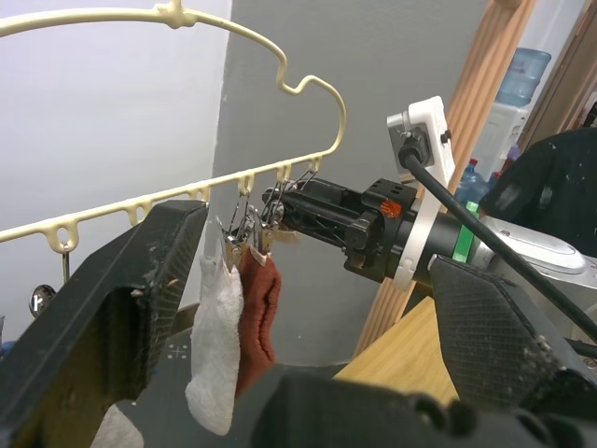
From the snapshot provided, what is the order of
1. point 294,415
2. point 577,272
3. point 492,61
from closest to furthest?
1. point 294,415
2. point 577,272
3. point 492,61

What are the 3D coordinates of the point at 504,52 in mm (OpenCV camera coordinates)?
(270, -224, 479)

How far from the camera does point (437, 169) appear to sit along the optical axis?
199 mm

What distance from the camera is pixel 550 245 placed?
0.210m

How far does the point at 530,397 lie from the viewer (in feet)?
0.217

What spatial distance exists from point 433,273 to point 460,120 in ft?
1.511

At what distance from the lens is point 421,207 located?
21.1 centimetres

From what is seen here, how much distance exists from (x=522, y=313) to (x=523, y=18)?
561 millimetres

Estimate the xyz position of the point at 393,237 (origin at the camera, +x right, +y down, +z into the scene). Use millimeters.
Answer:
(55, 8, 216)

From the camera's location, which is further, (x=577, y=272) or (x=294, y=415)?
(x=577, y=272)

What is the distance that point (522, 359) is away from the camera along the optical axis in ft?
0.225

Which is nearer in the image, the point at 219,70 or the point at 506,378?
the point at 506,378

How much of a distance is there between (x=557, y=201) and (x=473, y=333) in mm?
991

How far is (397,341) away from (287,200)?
1.205 ft

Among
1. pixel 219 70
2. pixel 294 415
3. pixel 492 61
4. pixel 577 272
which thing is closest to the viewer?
pixel 294 415

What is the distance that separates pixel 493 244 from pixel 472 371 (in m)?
0.107

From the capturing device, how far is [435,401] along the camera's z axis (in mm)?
55

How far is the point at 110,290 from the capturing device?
0.206 ft

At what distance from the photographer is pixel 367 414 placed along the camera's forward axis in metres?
0.051

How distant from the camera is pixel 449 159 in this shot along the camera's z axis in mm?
206

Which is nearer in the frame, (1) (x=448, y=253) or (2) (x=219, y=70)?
(1) (x=448, y=253)

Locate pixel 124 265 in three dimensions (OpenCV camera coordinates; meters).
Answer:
(-0.032, 0.008, 0.067)
